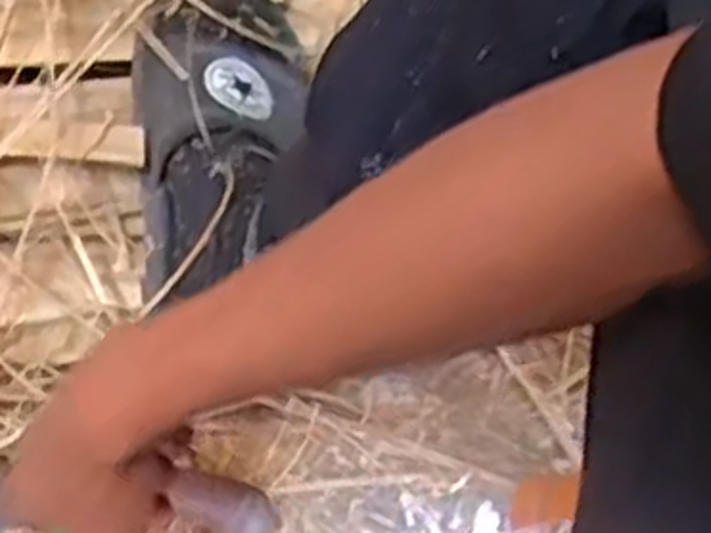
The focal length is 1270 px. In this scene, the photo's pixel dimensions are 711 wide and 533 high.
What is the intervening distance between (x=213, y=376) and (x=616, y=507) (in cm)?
14.0

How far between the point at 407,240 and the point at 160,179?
1.209ft

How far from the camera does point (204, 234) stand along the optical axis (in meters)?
0.677

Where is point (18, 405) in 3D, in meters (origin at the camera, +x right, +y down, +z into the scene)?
(-0.193, 0.079, 0.707)

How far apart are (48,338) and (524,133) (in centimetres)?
43.6

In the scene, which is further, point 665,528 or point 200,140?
point 200,140

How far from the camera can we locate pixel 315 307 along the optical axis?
0.404m

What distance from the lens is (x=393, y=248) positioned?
1.269 feet

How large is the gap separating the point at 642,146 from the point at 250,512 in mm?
443

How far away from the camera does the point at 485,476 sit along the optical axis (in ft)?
2.620

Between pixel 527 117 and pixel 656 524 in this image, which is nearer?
pixel 527 117

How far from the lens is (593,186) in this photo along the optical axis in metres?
0.359

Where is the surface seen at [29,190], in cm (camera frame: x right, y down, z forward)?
(-18.9, -4.4, 72.2)

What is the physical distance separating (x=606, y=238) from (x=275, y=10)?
0.466 metres

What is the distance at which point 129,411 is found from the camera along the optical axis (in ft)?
1.471

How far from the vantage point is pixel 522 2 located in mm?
551

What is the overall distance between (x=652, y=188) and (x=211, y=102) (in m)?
0.393

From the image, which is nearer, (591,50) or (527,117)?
(527,117)

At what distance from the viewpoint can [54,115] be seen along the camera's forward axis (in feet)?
2.444

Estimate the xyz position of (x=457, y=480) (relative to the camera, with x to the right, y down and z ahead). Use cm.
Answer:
(6.3, 13.4, 79.6)

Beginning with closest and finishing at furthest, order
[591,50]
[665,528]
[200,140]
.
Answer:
1. [665,528]
2. [591,50]
3. [200,140]

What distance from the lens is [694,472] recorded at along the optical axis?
420 millimetres

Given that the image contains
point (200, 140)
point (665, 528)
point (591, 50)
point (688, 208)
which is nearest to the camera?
point (688, 208)
